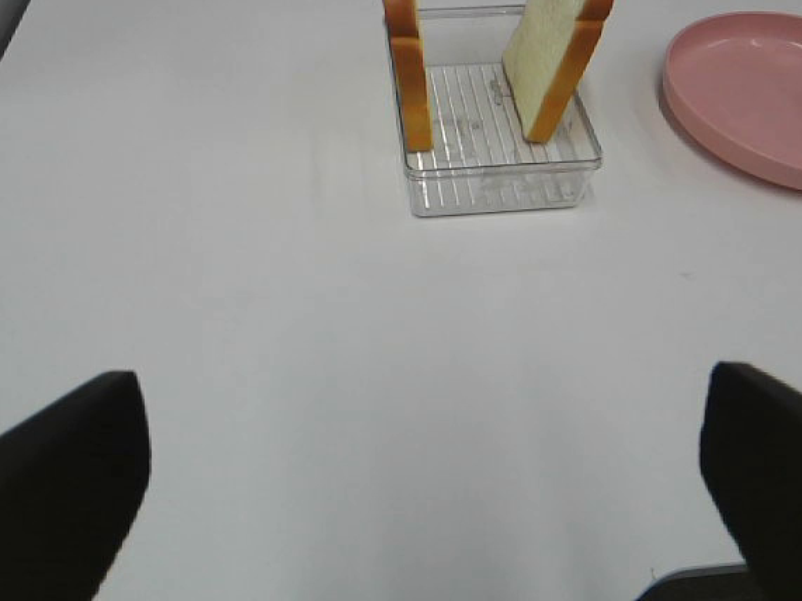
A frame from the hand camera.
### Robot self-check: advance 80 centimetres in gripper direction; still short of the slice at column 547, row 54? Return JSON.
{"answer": false}

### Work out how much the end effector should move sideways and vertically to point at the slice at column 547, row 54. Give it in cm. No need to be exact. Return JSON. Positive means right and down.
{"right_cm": 9, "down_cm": -2}

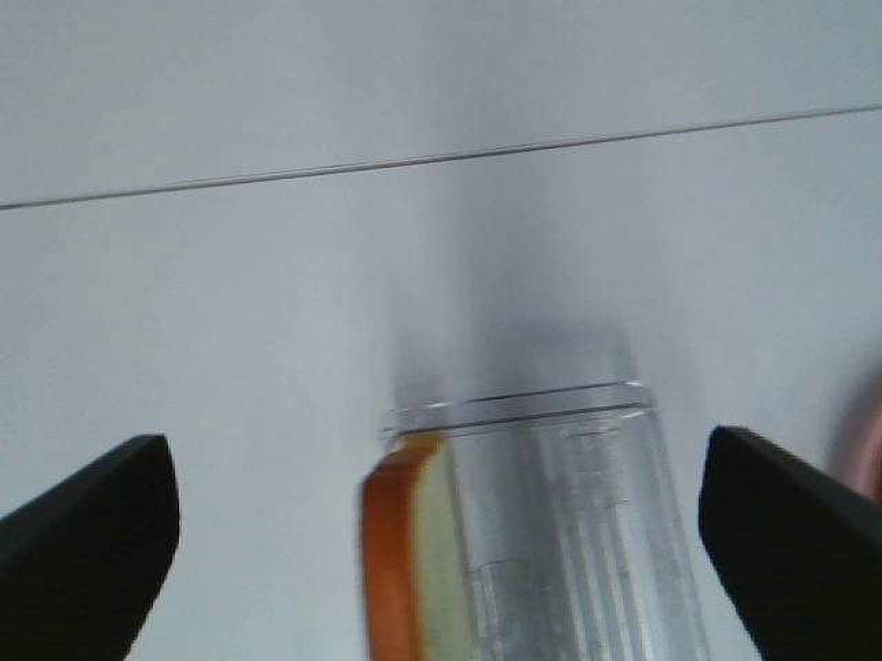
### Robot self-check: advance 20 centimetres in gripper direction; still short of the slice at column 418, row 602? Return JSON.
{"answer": false}

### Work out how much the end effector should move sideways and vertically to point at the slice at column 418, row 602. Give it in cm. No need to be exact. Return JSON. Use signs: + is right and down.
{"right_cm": -1, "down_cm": 12}

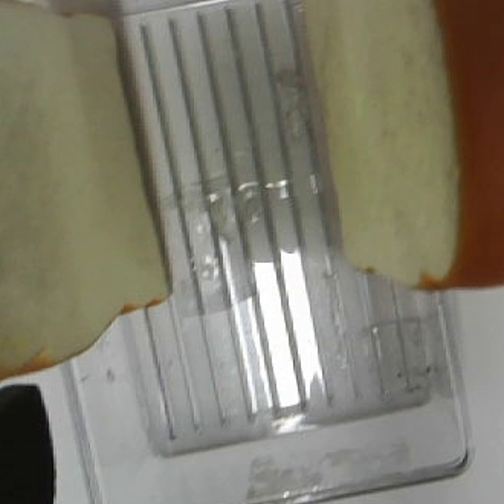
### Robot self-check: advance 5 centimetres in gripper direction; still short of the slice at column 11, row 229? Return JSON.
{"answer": true}

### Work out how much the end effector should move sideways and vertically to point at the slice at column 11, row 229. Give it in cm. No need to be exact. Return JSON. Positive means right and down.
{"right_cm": -9, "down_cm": 0}

